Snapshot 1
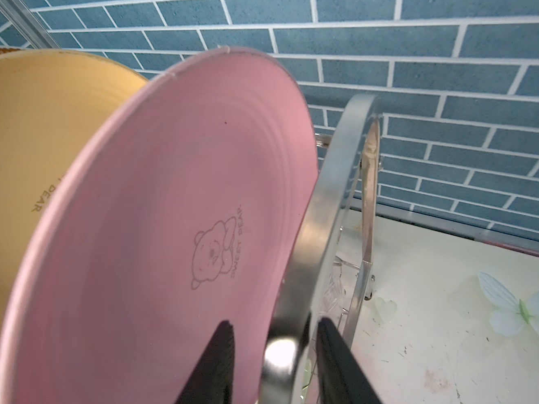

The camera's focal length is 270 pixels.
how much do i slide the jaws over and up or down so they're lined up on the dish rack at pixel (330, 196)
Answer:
2.4 centimeters right, 3.5 centimeters up
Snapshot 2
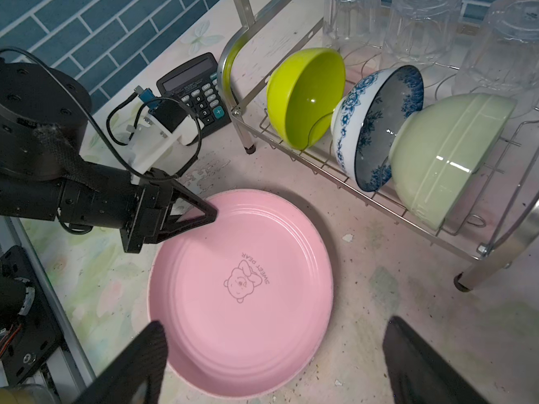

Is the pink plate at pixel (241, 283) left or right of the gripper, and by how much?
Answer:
3.2 centimeters left
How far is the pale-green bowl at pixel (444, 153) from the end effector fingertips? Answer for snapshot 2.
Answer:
approx. 18.6 centimeters
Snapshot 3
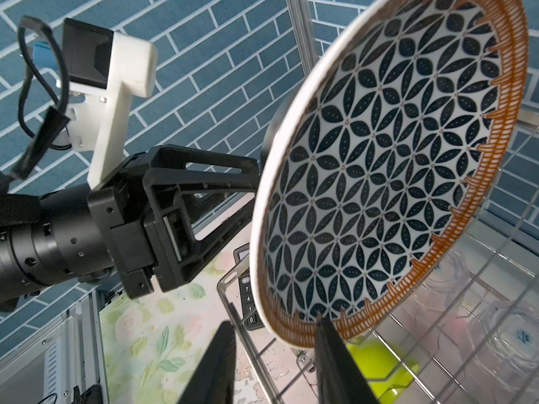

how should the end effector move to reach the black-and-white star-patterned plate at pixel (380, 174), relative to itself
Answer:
7.6 centimeters right, 0.5 centimeters up, 10.5 centimeters forward
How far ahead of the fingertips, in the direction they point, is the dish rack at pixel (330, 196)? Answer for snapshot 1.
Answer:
approx. 2.7 centimeters
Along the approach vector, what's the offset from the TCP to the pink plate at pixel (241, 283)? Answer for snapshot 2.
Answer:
approx. 17.3 centimeters
